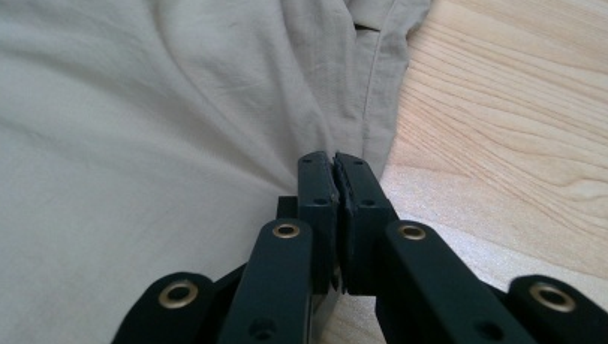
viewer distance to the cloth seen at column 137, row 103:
11.4 cm
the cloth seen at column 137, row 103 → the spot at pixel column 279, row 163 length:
5.6 cm
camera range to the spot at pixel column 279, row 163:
10.2 cm
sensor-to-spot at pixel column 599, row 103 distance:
14.3 cm
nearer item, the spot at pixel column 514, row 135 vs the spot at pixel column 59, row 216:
the spot at pixel column 59, row 216
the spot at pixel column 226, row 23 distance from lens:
13.9 cm
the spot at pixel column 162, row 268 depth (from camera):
8.9 cm
